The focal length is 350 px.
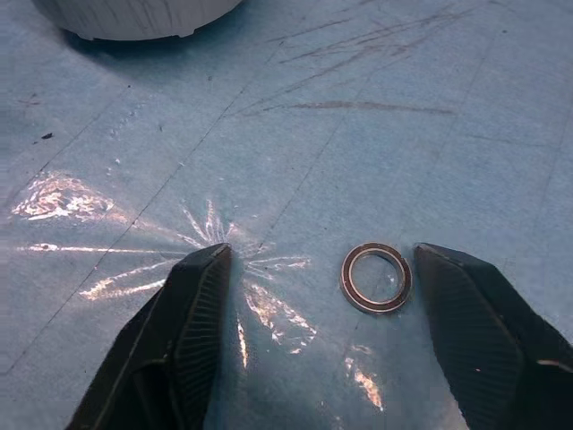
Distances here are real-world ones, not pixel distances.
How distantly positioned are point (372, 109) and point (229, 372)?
0.103 meters

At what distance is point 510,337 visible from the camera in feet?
0.204

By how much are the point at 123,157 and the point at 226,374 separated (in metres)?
0.079

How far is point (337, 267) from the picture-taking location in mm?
106

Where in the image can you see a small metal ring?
[375,279]

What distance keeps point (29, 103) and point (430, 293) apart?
0.151 meters

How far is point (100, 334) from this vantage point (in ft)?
0.309

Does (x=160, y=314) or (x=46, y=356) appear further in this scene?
(x=46, y=356)

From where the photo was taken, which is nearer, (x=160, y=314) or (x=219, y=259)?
(x=160, y=314)

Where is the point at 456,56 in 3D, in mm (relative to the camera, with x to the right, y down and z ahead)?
(73, -67, 147)

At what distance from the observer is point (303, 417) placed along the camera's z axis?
87 mm

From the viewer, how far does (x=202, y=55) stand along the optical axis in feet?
0.459

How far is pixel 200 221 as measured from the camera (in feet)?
0.364

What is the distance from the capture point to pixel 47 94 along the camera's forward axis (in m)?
0.130

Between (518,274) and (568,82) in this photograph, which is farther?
(568,82)

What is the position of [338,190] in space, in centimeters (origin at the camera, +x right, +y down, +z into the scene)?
(1.9, -0.9, 11.8)

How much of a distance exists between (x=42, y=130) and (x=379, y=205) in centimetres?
12.1

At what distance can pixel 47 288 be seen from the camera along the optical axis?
99mm
